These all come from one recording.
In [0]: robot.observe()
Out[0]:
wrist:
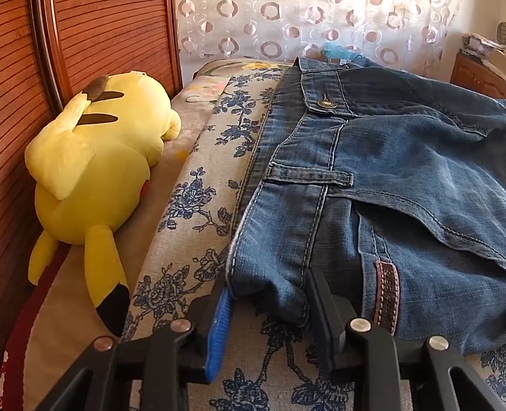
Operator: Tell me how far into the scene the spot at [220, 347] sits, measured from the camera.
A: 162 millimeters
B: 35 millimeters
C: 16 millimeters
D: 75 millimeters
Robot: D: 75 millimeters
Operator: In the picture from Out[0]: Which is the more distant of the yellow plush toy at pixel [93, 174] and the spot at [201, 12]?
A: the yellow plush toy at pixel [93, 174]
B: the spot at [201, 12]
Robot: B: the spot at [201, 12]
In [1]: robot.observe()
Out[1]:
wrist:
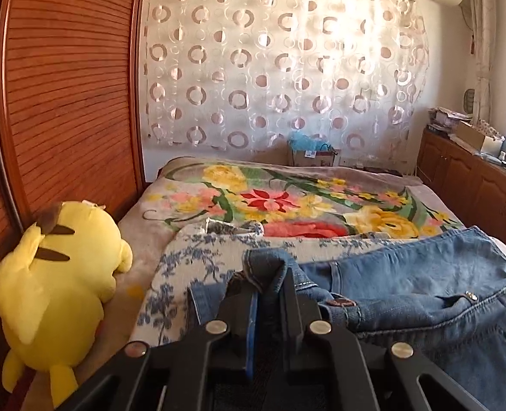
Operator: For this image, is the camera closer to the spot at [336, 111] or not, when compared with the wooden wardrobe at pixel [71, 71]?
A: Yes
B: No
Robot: B: No
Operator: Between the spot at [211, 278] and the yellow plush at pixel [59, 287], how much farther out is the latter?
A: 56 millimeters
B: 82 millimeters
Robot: A: 56 millimeters
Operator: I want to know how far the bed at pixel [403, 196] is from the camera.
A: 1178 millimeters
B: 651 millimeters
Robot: A: 1178 millimeters
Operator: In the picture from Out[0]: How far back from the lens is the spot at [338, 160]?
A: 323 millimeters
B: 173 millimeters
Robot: B: 173 millimeters
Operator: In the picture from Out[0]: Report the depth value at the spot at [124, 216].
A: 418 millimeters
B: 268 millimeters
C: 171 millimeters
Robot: A: 418 millimeters
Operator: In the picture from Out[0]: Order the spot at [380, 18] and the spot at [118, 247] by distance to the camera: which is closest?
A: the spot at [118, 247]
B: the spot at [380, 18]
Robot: A: the spot at [118, 247]
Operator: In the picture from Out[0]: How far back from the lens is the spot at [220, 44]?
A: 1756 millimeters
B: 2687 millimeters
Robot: A: 1756 millimeters
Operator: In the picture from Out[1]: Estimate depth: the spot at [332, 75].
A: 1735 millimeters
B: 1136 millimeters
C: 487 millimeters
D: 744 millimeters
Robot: A: 1735 millimeters
